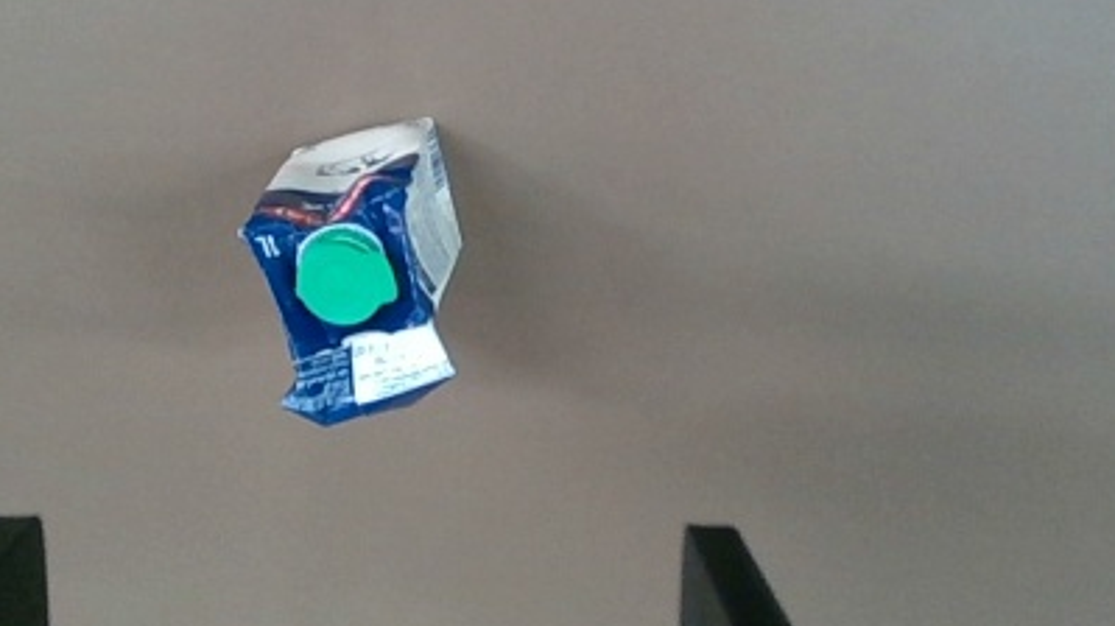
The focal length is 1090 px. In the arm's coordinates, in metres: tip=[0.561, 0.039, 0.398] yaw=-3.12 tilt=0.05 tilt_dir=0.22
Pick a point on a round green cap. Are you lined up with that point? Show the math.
Round green cap: at (342, 264)
Spot straight below the gripper: (450, 183)
Gap right in the picture ~ -0.031 m
Gap up in the picture ~ 0.000 m
Picture right, in the arm's axes = (cos(yaw), sin(yaw)) = (cos(-3.12), sin(-3.12)) = (-1.000, -0.022)
Picture up, in the arm's axes = (-sin(yaw), cos(yaw)) = (0.022, -1.000)
Move = gap right * picture right + gap up * picture up = -0.031 * (-1.000, -0.022) + 0.000 * (0.022, -1.000) = (0.031, 0.001) m
Target = tip + move = (0.561, 0.039) + (0.031, 0.001) = (0.592, 0.040) m
Distance to move = sqrt(0.031**2 + 0.001**2) = 0.031 m
Lined up (within 0.02 m)? 0.031 >= 0.02, so no
